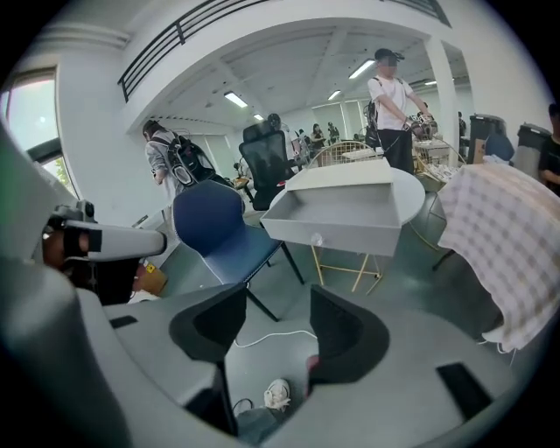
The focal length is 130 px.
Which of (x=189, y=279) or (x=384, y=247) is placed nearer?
(x=384, y=247)

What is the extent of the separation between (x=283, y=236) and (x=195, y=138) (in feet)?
16.173

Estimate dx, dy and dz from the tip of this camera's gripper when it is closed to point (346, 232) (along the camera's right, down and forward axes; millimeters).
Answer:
(101, -39, 65)

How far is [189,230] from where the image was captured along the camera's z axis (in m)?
0.653

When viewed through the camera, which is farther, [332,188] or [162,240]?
[332,188]

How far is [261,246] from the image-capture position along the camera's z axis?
0.659m

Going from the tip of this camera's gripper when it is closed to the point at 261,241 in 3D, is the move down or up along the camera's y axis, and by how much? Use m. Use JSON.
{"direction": "down", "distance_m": 0.051}

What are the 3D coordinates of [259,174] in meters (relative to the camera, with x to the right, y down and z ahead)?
(-0.221, -0.530, 1.408)

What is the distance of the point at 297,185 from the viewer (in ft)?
1.071

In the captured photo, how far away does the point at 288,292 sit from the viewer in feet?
2.749

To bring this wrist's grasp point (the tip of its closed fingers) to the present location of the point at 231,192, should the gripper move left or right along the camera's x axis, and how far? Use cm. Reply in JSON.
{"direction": "left", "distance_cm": 30.0}

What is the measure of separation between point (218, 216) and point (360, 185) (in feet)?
2.517

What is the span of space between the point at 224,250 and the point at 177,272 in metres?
1.341

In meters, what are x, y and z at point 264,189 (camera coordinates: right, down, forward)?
(-0.163, -0.367, 1.440)

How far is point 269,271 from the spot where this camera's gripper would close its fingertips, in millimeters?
996

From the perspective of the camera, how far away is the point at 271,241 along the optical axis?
0.663m

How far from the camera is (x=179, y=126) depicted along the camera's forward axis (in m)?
2.575

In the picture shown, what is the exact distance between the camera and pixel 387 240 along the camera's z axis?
0.469ft

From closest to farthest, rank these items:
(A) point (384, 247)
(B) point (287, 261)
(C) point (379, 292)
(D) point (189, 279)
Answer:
(A) point (384, 247) → (C) point (379, 292) → (B) point (287, 261) → (D) point (189, 279)

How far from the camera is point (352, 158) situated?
1.460m

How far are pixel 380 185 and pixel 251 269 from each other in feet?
1.762

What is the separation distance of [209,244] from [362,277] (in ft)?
3.258

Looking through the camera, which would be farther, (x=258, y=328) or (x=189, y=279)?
(x=189, y=279)

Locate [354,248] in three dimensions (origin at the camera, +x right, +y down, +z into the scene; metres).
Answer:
(0.112, 0.039, 0.178)

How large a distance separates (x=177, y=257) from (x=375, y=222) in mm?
2435

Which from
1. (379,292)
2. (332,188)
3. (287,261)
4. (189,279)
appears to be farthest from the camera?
(189,279)

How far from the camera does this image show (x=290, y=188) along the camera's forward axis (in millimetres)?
327
